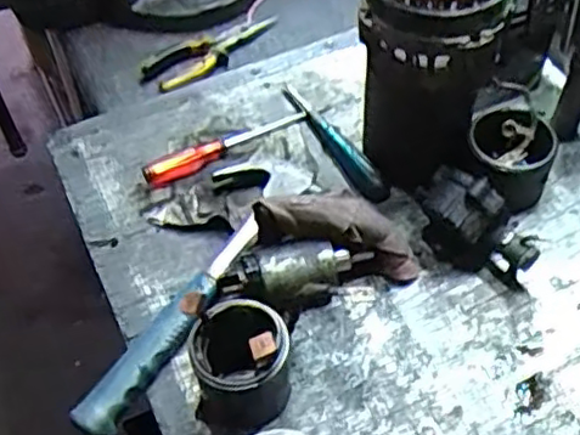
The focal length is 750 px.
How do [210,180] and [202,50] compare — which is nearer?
[210,180]

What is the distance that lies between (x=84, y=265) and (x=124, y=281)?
116.0 cm

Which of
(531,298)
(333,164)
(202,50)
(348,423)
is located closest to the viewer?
(348,423)

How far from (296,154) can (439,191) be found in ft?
0.58

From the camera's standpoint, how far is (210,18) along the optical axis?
0.97 m

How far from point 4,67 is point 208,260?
58.03 inches

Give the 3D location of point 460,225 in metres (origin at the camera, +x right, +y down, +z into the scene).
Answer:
(0.158, 0.007, 0.691)

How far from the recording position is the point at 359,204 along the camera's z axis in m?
0.69

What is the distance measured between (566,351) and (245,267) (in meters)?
0.30

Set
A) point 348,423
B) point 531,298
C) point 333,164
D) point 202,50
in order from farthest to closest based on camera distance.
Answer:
point 202,50 > point 333,164 > point 531,298 > point 348,423

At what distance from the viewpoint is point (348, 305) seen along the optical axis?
0.71 metres

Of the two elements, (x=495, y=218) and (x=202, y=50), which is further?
(x=202, y=50)

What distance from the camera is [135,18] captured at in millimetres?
973

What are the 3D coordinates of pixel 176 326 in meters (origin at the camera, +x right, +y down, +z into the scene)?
(-0.100, 0.096, 0.661)

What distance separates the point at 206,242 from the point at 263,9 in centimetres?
39.2

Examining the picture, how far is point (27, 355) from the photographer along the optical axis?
183.9cm

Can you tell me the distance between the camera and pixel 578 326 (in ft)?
2.25

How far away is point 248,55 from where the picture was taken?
96.2cm

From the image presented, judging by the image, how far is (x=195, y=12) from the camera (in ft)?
3.16

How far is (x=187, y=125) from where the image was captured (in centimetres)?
83.7

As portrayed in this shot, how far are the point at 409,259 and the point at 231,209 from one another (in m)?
0.19

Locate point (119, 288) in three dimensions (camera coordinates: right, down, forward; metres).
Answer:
(-0.164, 0.069, 0.727)

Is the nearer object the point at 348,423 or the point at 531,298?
the point at 348,423
